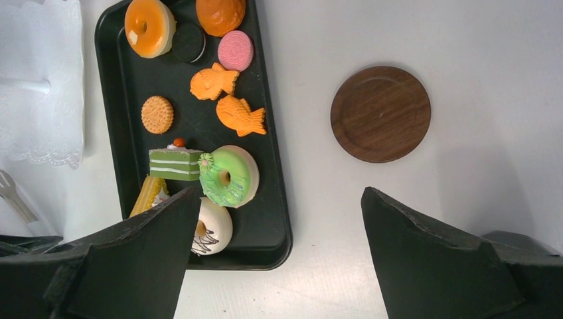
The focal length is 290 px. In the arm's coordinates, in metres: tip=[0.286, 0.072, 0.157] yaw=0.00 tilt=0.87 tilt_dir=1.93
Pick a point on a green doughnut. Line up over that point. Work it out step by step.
Green doughnut: pixel (229, 177)
Going straight down, the gripper lands at: (340, 162)
Error right in the picture ≈ -0.120 m
Error up in the picture ≈ -0.019 m
Picture right, in the arm's axes = (cos(yaw), sin(yaw)) = (cos(0.00), sin(0.00)) = (1.000, 0.000)
Picture up, in the arm's axes = (-sin(yaw), cos(yaw)) = (0.000, 1.000)
Move = error right × picture right + error up × picture up = -0.120 × (1.000, 0.000) + (-0.019) × (0.000, 1.000) = (-0.120, -0.019) m
Target = tip + move = (0.286, 0.072) + (-0.120, -0.019) = (0.166, 0.053) m
Distance to move = √((-0.120)² + (-0.019)²) = 0.121 m
Lined up before the move (within 0.02 m)? 0.121 ≥ 0.02, so no
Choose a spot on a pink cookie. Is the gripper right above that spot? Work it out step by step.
Pink cookie: pixel (235, 52)
Going straight down, the gripper lands at: (340, 162)
Error right in the picture ≈ -0.117 m
Error up in the picture ≈ 0.119 m
Picture right, in the arm's axes = (cos(yaw), sin(yaw)) = (cos(0.00), sin(0.00)) = (1.000, 0.000)
Picture up, in the arm's axes = (-sin(yaw), cos(yaw)) = (0.000, 1.000)
Move = error right × picture right + error up × picture up = -0.117 × (1.000, 0.000) + 0.119 × (0.000, 1.000) = (-0.117, 0.119) m
Target = tip + move = (0.286, 0.072) + (-0.117, 0.119) = (0.169, 0.191) m
Distance to move = √((-0.117)² + 0.119²) = 0.167 m
Lined up (within 0.02 m)? 0.167 ≥ 0.02, so no
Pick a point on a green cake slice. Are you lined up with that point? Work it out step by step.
Green cake slice: pixel (172, 165)
Going straight down, the gripper lands at: (340, 162)
Error right in the picture ≈ -0.191 m
Error up in the picture ≈ -0.008 m
Picture right, in the arm's axes = (cos(yaw), sin(yaw)) = (cos(0.00), sin(0.00)) = (1.000, 0.000)
Picture up, in the arm's axes = (-sin(yaw), cos(yaw)) = (0.000, 1.000)
Move = error right × picture right + error up × picture up = -0.191 × (1.000, 0.000) + (-0.008) × (0.000, 1.000) = (-0.191, -0.008) m
Target = tip + move = (0.286, 0.072) + (-0.191, -0.008) = (0.095, 0.064) m
Distance to move = √((-0.191)² + (-0.008)²) = 0.191 m
Lined up (within 0.02 m)? 0.191 ≥ 0.02, so no
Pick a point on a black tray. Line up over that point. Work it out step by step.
Black tray: pixel (137, 78)
Going straight down, the gripper lands at: (340, 162)
Error right in the picture ≈ -0.277 m
Error up in the picture ≈ 0.105 m
Picture right, in the arm's axes = (cos(yaw), sin(yaw)) = (cos(0.00), sin(0.00)) = (1.000, 0.000)
Picture up, in the arm's axes = (-sin(yaw), cos(yaw)) = (0.000, 1.000)
Move = error right × picture right + error up × picture up = -0.277 × (1.000, 0.000) + 0.105 × (0.000, 1.000) = (-0.277, 0.105) m
Target = tip + move = (0.286, 0.072) + (-0.277, 0.105) = (0.009, 0.177) m
Distance to move = √((-0.277)² + 0.105²) = 0.296 m
Lined up before the move (within 0.02 m)? 0.296 ≥ 0.02, so no
